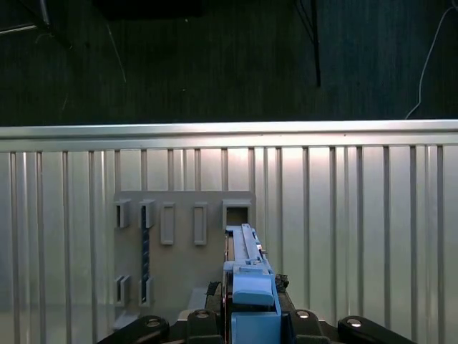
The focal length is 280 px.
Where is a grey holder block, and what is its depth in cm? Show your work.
Position in the image: (167, 211)
Edges: (168, 202), (168, 244)
Size in the image = 244 - 202 = 42 px
Real size ≈ 6.0 cm
Distance from the camera = focal length · real size / size in the image = 280 · 6.0 / 42 = 40.0 cm
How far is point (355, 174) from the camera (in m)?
0.415
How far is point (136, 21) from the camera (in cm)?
124.1
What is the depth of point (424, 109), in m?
1.239
